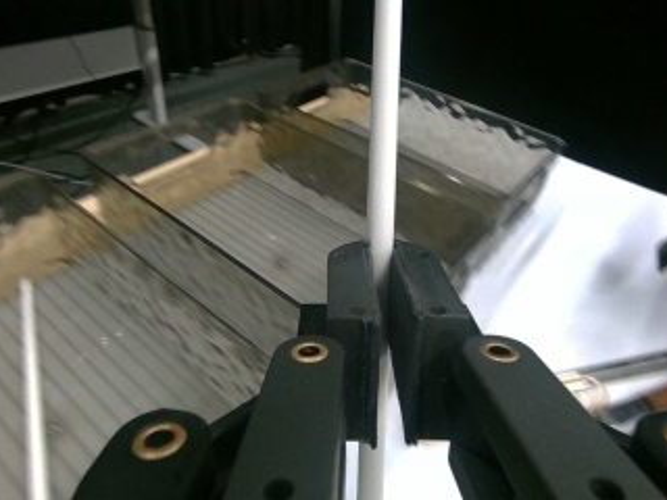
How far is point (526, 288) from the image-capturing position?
375 mm

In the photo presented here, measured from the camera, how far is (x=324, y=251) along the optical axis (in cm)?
38.3

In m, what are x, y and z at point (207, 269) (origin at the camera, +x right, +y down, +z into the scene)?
(-0.079, 0.012, 0.283)

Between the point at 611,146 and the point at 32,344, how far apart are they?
966 mm

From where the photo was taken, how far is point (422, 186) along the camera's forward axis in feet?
1.152

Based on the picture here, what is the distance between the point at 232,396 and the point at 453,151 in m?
0.360

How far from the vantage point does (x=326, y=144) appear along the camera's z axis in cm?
38.4

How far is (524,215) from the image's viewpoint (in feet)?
1.457

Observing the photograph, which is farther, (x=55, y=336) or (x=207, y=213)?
(x=207, y=213)

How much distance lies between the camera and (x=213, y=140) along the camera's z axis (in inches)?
16.49

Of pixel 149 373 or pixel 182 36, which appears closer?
pixel 149 373

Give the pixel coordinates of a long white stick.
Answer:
(382,126)

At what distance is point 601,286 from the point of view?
38.9cm

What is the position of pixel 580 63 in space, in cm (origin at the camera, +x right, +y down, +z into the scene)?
(46.6, -35.2, 84.1)

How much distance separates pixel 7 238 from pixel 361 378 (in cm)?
32.2

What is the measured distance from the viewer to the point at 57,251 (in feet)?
1.085

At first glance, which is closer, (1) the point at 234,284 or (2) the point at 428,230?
(1) the point at 234,284

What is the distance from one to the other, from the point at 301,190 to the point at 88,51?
1.184 m
